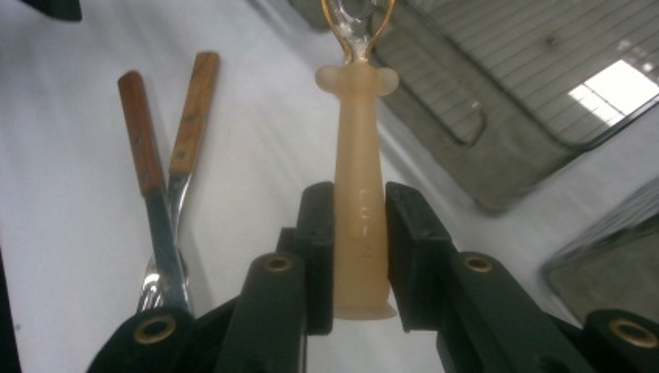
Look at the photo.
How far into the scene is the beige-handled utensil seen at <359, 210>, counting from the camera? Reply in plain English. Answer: Roughly 8.1cm.
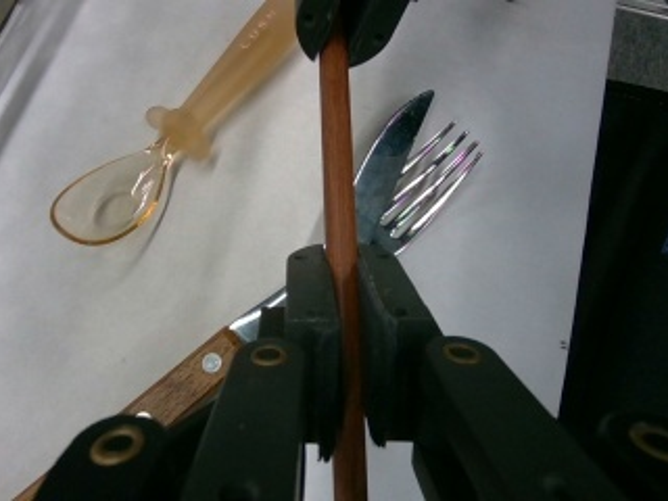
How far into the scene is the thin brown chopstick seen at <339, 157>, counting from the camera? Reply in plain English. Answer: Roughly 9.9cm.
